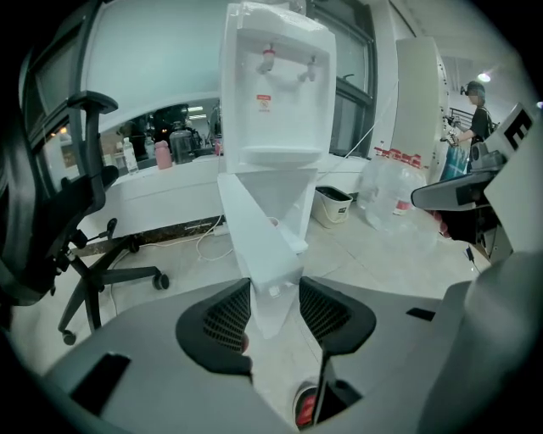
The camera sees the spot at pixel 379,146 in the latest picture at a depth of 992 millimetres.
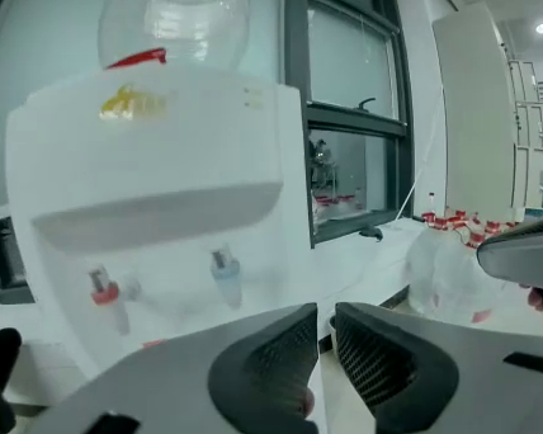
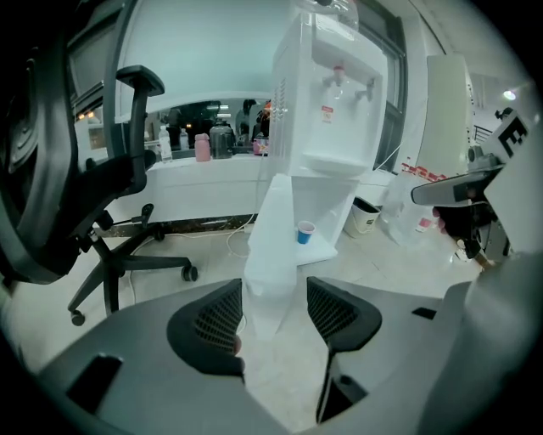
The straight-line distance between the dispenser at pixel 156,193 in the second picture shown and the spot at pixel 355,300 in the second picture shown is 816 millimetres.
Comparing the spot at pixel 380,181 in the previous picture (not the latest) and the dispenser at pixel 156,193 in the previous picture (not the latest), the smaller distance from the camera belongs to the dispenser at pixel 156,193 in the previous picture (not the latest).
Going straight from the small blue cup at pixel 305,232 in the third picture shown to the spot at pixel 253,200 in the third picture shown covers 309 millimetres.
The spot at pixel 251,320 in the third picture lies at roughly 346 millimetres from the camera.
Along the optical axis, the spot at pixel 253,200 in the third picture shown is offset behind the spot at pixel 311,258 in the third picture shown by 142 millimetres.
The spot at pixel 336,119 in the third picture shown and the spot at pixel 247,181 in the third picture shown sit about 449 millimetres from each other.
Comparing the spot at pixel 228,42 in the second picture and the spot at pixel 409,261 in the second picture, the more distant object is the spot at pixel 409,261 in the second picture.
